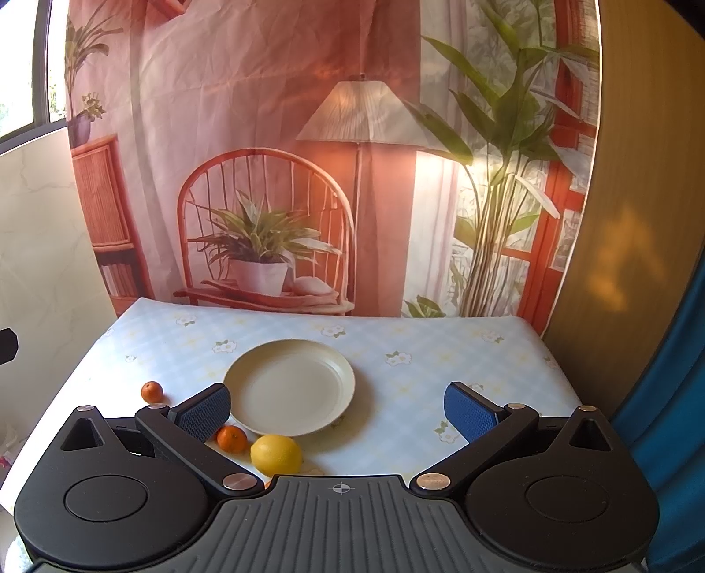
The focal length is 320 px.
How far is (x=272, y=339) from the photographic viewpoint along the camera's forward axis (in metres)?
0.591

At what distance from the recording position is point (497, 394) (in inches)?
18.31

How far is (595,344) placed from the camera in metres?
0.625

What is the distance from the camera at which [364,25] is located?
1.360ft

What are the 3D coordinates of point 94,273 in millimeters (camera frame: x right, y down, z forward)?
(-838, -123, 913)

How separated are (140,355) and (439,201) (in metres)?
0.648

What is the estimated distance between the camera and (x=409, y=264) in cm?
68.9

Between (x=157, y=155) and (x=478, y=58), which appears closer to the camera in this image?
(x=478, y=58)

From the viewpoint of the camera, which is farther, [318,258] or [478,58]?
[318,258]

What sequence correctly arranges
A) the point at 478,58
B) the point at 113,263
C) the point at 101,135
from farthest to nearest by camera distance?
1. the point at 113,263
2. the point at 101,135
3. the point at 478,58

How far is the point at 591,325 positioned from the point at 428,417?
528 millimetres

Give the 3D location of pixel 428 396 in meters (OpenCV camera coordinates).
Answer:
(0.137, 0.132, 0.474)

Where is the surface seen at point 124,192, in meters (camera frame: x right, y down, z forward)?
(-0.507, -0.277, 0.634)

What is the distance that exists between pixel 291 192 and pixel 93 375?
20.78 inches

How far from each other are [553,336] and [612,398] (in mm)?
259

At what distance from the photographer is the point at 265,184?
610mm

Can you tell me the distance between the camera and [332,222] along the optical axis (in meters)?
0.645

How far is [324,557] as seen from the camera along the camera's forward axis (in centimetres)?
3.9

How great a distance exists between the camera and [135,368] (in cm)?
51.5

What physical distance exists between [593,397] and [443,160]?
2.361 feet

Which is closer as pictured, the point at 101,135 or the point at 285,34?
the point at 285,34

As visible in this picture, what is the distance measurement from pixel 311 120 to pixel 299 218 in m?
0.200

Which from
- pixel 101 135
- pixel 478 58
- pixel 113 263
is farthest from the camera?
pixel 113 263
